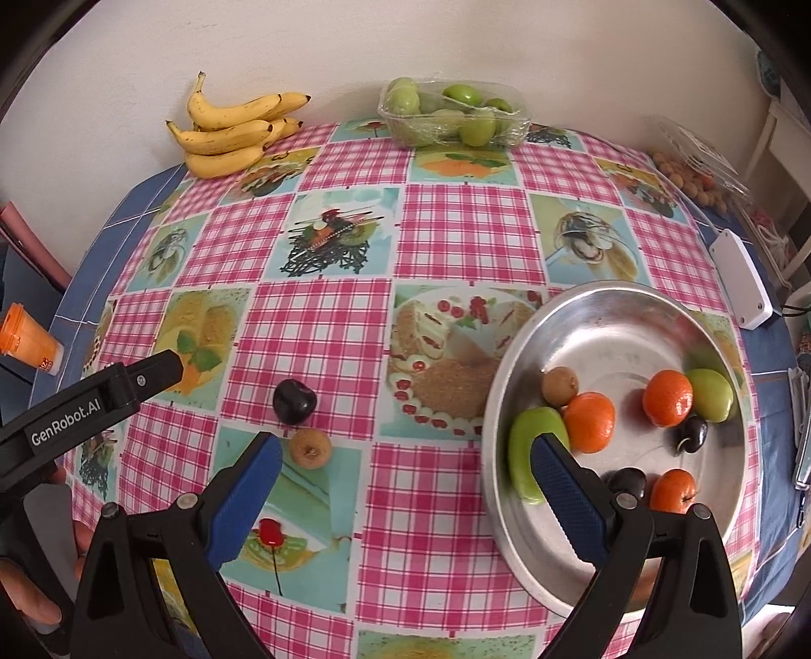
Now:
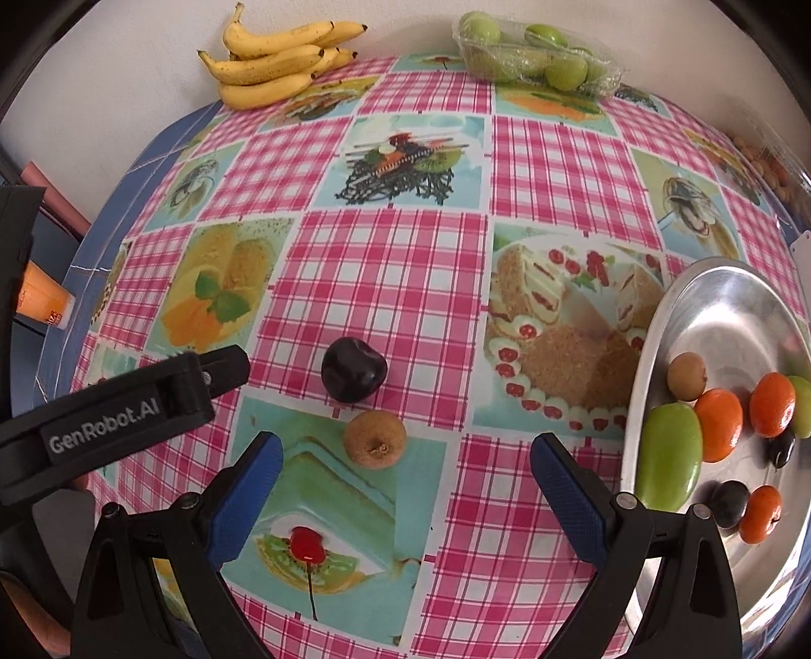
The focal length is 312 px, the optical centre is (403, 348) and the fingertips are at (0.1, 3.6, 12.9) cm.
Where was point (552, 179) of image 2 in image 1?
[449, 239]
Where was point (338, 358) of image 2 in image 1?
[283, 394]
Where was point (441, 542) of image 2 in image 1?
[364, 522]
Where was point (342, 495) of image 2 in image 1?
[291, 491]
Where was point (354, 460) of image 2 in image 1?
[297, 463]
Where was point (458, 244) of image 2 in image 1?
[368, 304]
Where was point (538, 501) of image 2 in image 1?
[434, 489]
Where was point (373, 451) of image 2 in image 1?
[307, 454]
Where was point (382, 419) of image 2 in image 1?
[313, 433]
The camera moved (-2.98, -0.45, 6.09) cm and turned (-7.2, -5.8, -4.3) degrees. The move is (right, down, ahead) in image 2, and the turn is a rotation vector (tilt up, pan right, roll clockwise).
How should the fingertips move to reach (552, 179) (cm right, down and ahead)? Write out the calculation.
In image 1: (449, 239)
Lens distortion: too large to triangulate
Depth ≈ 17.0 cm
Right of the camera ≈ 10.0 cm
Down from the camera ≈ -11.4 cm
From the fingertips = (right, down, depth) − fingertips = (10.0, -11.4, 17.0) − (0.1, 3.6, 12.9) = (9.9, -15.0, 4.1) cm
Between the fingers? no
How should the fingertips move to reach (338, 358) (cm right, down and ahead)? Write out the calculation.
In image 1: (283, 394)
Lens distortion: too large to triangulate
Depth ≈ 13.0 cm
Right of the camera = (x − centre x) × depth ÷ focal length = (338 − 403) × 13.0 ÷ 312 = -2.7 cm
Down from the camera = (y − centre y) × depth ÷ focal length = (358 − 348) × 13.0 ÷ 312 = 0.4 cm
From the fingertips = (right, down, depth) − fingertips = (-2.7, 0.4, 13.0) − (0.1, 3.6, 12.9) = (-2.8, -3.2, 0.1) cm
Between the fingers? no
